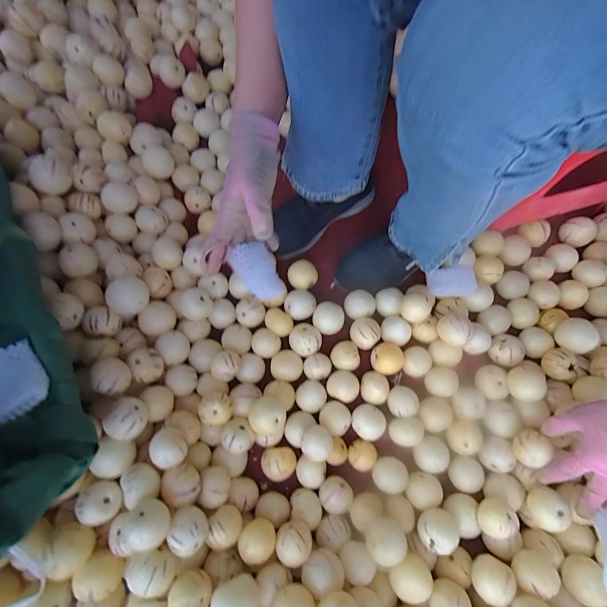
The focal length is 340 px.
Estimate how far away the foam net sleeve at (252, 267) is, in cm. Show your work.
Edges: (238, 244), (278, 298)
Actual size: about 8.3 cm
Size in the image = sqrt((278 - 238)^2 + (298 - 244)^2) = 67 px
Depth = focal length * actual size / size in the image = 340 * 8.3 / 67 = 42.1 cm
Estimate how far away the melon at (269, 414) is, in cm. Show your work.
Edges: (265, 396), (265, 436)
Actual size: about 5.8 cm
Size in the image = 436 - 396 = 40 px
Depth = focal length * actual size / size in the image = 340 * 5.8 / 40 = 49.3 cm
